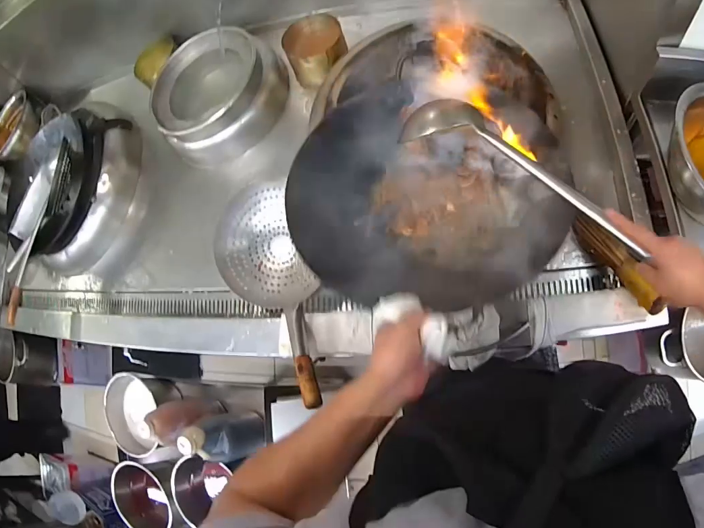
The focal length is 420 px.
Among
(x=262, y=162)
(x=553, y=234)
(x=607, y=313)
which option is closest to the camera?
(x=553, y=234)

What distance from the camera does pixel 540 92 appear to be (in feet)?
2.36

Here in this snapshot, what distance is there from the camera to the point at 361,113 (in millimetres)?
707

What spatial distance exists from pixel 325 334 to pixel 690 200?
0.72 m

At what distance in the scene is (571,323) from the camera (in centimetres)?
66.3

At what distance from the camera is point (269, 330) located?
81.1 cm

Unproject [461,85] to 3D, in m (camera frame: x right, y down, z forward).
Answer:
(0.182, -0.308, 0.649)

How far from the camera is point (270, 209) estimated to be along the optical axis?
2.835ft

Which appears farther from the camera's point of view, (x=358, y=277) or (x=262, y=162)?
(x=262, y=162)

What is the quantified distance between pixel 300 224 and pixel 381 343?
24.7 cm

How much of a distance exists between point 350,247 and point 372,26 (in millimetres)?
700

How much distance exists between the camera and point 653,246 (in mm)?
391

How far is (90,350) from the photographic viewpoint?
172.6 centimetres

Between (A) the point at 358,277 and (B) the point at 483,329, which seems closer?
(A) the point at 358,277

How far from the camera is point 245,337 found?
2.712 feet

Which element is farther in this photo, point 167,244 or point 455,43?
point 167,244

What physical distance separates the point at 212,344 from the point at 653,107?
3.505 ft

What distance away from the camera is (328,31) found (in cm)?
89.6

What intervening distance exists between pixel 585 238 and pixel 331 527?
70.7 centimetres

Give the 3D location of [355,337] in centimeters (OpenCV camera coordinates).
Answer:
(0.4, 13.5, 75.4)

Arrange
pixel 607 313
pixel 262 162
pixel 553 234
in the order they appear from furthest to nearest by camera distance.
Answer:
1. pixel 262 162
2. pixel 607 313
3. pixel 553 234

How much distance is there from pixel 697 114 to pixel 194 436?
1023 millimetres

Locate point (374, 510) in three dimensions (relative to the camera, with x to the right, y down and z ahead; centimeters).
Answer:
(0.8, 17.9, 26.4)
